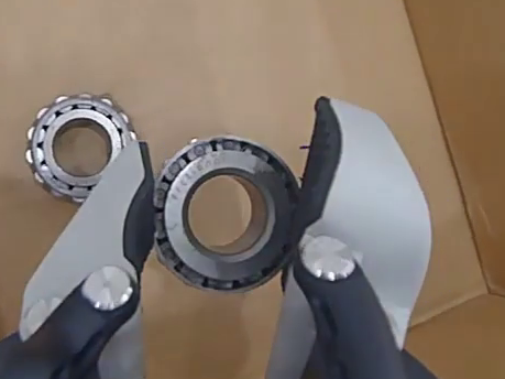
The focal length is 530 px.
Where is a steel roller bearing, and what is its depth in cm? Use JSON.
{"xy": [259, 252], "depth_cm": 12.3}
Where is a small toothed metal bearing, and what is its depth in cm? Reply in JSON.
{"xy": [98, 111], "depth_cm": 17.3}
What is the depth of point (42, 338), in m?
0.078
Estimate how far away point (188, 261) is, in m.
0.121
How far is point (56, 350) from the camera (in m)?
0.076
